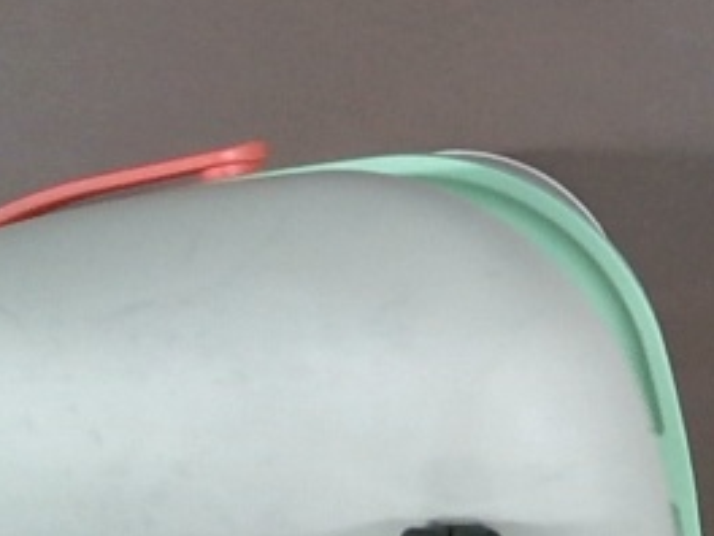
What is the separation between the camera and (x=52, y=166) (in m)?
0.415

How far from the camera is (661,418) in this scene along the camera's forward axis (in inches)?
7.58

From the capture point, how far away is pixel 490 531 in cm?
14.8

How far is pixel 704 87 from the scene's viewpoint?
36.1 centimetres

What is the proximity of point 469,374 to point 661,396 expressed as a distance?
57mm

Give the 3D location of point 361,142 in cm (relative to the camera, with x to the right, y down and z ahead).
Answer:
(0.2, -4.7, 38.9)

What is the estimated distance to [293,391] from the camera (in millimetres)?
171

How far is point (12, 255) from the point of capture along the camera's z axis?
0.657 feet

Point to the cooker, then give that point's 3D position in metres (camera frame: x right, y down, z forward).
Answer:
(190, 420), at (-0.026, 0.024, 0.176)

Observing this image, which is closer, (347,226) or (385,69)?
(347,226)

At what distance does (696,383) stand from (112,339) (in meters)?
0.257

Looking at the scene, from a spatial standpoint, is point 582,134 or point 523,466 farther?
point 582,134

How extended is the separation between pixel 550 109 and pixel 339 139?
7.9 cm

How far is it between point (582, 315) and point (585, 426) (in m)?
0.019

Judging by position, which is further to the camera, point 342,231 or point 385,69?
point 385,69

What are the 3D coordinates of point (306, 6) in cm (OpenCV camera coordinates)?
(-1.8, -9.6, 38.6)

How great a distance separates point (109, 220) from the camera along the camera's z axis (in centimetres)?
20.1

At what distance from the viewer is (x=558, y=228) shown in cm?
20.8
